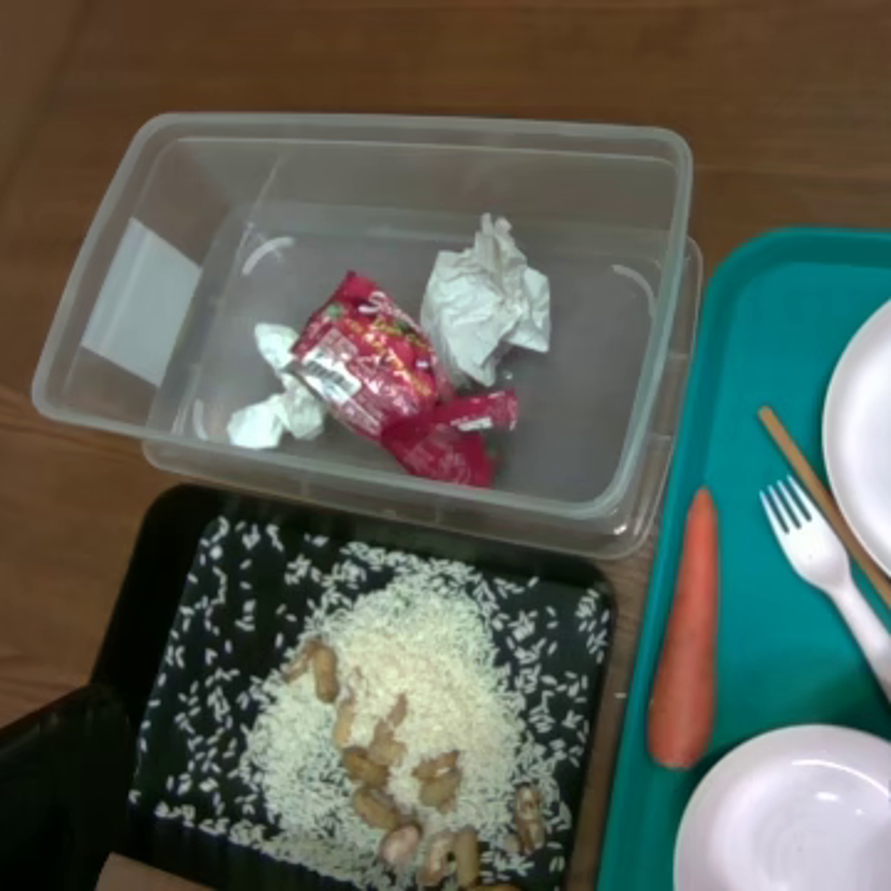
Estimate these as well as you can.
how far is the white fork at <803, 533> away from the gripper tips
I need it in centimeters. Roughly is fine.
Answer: Roughly 32 cm
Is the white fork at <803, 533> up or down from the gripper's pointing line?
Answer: Down
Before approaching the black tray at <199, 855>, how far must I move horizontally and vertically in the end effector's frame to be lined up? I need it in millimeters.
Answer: Left: 167 mm and down: 303 mm
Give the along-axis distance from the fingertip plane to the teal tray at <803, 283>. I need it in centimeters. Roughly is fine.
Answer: Roughly 36 cm
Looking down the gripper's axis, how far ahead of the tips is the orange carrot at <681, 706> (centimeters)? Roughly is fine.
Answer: Roughly 20 cm
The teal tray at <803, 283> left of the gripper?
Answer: No
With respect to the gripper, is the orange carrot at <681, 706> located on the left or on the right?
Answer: Right
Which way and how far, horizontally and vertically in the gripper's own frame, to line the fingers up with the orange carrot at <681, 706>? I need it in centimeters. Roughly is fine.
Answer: Right: 7 cm and down: 19 cm
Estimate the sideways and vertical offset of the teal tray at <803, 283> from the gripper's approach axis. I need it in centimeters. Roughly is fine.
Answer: Right: 15 cm and down: 4 cm
